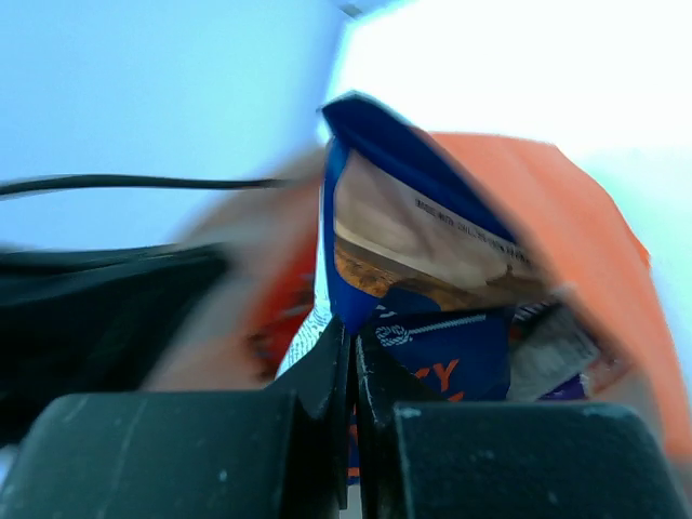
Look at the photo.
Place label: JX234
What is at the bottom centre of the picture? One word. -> Gripper
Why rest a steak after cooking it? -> Resting lets the meat hold on to more of its juices when it is cut.
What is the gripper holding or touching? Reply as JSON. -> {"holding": "blue packet"}
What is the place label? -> The place label is JX234.
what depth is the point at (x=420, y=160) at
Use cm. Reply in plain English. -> 12.6 cm.
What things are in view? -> A dark two-fingered gripper, a blue packet, an orange bag or container with other wrappers in it, and a blurry black object with a cable on the left are in view.
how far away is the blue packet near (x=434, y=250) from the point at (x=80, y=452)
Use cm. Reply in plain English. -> ~12.3 cm
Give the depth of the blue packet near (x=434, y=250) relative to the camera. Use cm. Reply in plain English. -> 14.4 cm or so.
